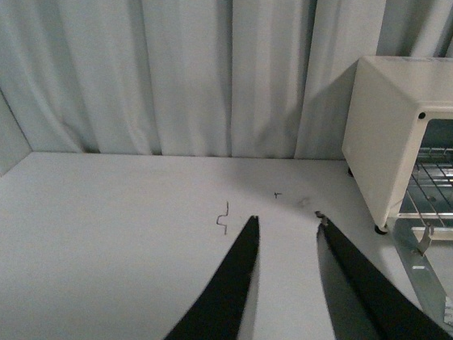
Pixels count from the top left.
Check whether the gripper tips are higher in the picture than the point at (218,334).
Yes.
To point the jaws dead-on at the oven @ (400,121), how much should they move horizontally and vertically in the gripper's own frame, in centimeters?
It's 15.6 centimeters to the right and 8.2 centimeters down.
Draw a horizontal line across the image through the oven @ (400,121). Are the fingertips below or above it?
In the image, the fingertips are below the oven @ (400,121).
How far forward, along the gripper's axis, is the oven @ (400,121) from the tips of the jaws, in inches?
9.8 inches more.
